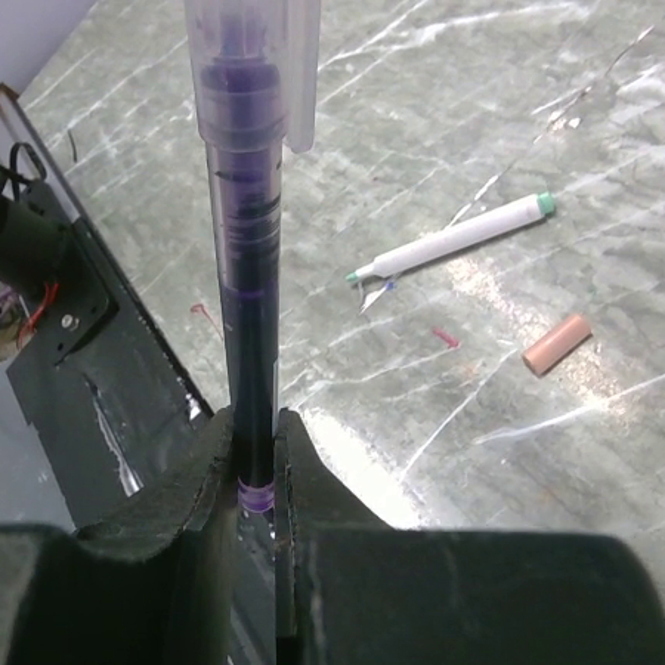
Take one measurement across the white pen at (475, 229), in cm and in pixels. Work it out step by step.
Physical size ~ 11.2 cm
Edge pixels: (347, 278), (553, 200)
Apparent size = sqrt((553 - 347)**2 + (278 - 200)**2) = 220 px
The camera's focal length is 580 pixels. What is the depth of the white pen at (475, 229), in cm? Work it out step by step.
Depth = focal length * physical size / apparent size = 580 * 11.2 / 220 = 29.5 cm
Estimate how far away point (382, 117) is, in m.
0.364
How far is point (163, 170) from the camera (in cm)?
46.0
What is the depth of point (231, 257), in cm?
8.6
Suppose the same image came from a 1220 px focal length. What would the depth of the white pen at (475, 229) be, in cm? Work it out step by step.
Depth = focal length * physical size / apparent size = 1220 * 11.2 / 220 = 62.1 cm
